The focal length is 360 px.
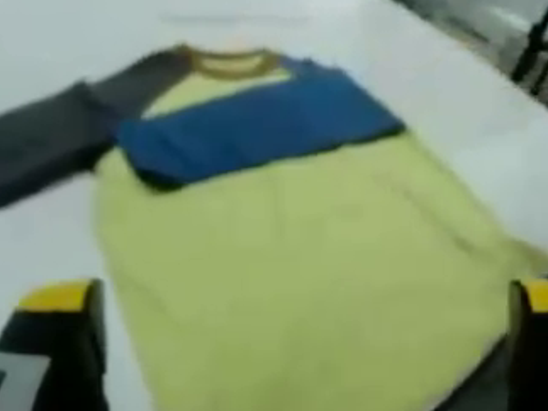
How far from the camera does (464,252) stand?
297mm

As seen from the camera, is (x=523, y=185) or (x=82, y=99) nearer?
(x=82, y=99)

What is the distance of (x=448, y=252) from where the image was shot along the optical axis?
0.970 ft

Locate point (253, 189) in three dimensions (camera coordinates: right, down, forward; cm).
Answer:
(-1.7, -1.3, 29.8)

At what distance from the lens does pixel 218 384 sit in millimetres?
190

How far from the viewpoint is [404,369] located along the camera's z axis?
0.712 feet

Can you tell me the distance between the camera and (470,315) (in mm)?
254

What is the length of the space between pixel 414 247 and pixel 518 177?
250 millimetres

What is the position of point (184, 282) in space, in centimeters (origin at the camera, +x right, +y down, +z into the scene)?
(-5.9, 5.2, 22.9)

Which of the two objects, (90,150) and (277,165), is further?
(277,165)

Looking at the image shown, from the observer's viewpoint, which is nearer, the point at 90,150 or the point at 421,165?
the point at 90,150

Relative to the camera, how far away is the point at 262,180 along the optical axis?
1.008 ft

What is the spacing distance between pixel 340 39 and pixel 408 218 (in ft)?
1.335

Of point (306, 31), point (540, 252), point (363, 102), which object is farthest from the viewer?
point (306, 31)

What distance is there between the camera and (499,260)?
0.973ft

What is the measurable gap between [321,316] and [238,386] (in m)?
0.075

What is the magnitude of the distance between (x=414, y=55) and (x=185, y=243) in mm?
601

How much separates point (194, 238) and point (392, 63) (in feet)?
1.606

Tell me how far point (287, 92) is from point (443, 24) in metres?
4.769

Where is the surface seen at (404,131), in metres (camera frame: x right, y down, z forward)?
(0.157, -0.086, 0.409)

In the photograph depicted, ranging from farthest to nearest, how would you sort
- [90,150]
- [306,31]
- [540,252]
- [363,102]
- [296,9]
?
[296,9] → [306,31] → [363,102] → [540,252] → [90,150]

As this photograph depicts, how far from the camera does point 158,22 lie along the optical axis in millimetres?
474

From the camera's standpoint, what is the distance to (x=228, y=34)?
1.623ft
